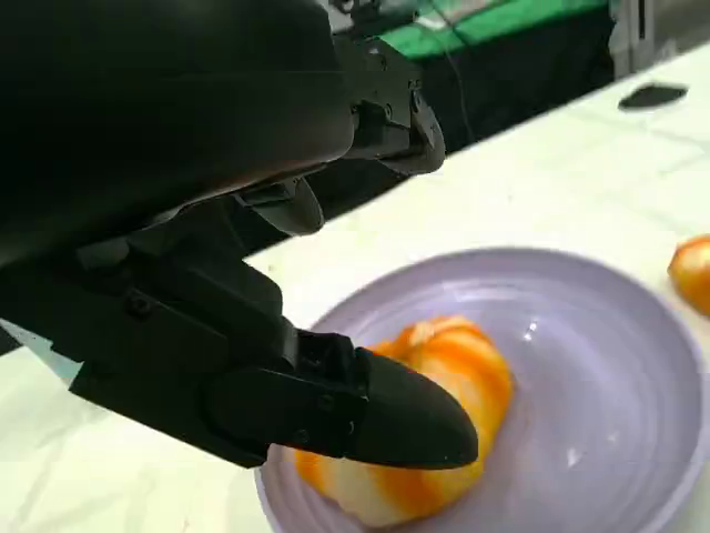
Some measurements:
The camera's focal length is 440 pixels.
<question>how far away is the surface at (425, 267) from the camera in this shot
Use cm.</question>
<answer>28.0</answer>
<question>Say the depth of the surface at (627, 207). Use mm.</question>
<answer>296</answer>
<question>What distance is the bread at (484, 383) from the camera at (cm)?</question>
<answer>17.6</answer>
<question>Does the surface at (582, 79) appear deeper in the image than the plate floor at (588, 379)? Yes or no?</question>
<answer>Yes</answer>
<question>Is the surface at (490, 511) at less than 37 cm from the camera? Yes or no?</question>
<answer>Yes</answer>
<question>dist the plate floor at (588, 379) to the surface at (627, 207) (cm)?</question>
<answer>15.8</answer>
